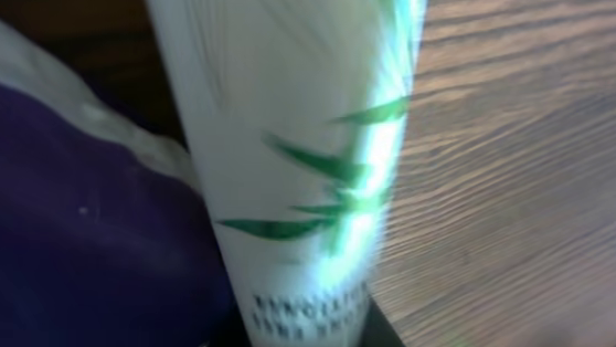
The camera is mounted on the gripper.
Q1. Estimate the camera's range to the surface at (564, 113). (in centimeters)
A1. 15.0 centimeters.

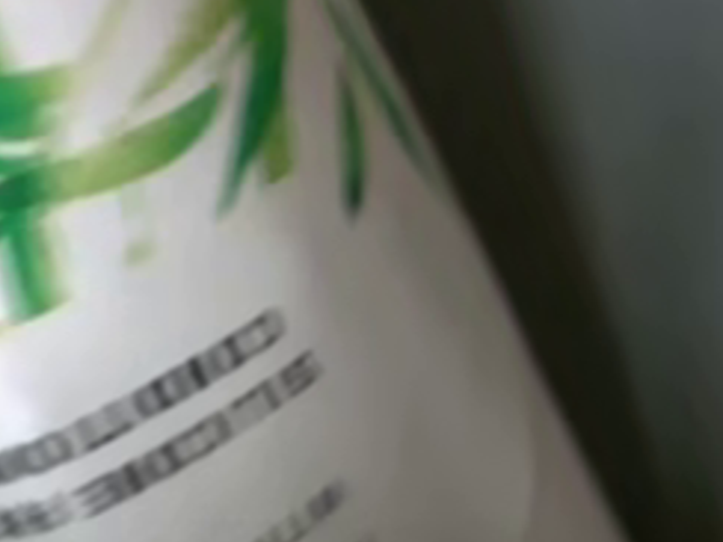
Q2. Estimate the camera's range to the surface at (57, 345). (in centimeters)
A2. 6.3 centimeters.

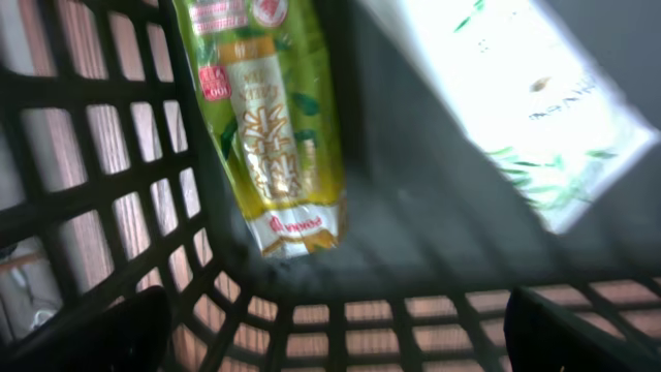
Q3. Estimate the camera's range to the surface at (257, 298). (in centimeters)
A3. 20.4 centimeters.

